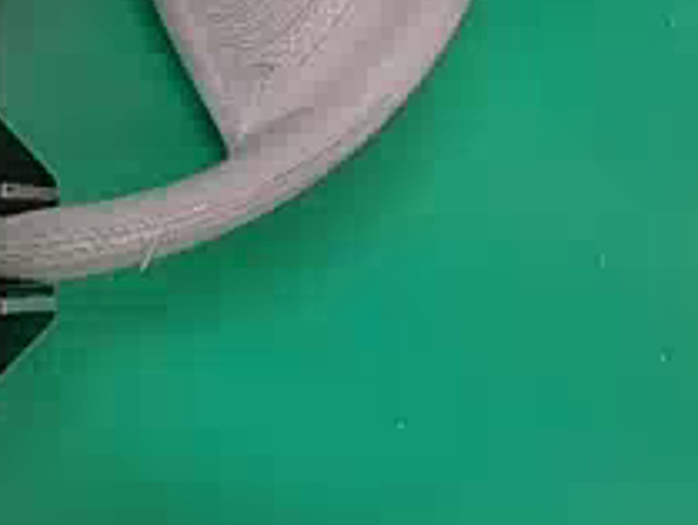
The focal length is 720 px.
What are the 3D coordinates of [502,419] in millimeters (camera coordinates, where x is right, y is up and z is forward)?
(64, -65, 301)

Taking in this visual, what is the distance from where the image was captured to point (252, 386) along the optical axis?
0.822 ft

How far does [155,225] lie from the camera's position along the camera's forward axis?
0.144 m

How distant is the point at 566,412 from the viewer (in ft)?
1.044

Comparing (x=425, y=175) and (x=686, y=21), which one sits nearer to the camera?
(x=425, y=175)

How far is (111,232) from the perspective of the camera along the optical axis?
13.9 cm

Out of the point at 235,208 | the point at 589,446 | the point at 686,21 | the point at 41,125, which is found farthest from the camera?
the point at 686,21

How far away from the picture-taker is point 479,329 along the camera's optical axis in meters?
0.294

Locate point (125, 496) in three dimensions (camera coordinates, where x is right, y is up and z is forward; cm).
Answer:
(-7.2, -7.5, 23.1)

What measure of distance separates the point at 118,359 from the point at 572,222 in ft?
0.650

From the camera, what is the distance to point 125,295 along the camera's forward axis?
0.740 ft

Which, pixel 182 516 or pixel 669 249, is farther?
pixel 669 249

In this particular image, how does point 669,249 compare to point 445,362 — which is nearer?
point 445,362

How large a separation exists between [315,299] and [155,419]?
6.8cm

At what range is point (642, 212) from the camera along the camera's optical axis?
33.7cm

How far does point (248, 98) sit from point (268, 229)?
0.073 m

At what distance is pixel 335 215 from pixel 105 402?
0.100 meters

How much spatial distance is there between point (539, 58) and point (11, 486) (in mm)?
253

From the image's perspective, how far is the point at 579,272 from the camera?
1.047ft

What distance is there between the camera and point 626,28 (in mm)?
328

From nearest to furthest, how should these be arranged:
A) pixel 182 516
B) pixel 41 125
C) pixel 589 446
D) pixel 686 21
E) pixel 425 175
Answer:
pixel 41 125 → pixel 182 516 → pixel 425 175 → pixel 589 446 → pixel 686 21

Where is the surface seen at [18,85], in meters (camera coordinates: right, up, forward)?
(-0.095, 0.051, 0.204)

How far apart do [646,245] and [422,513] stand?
163 mm
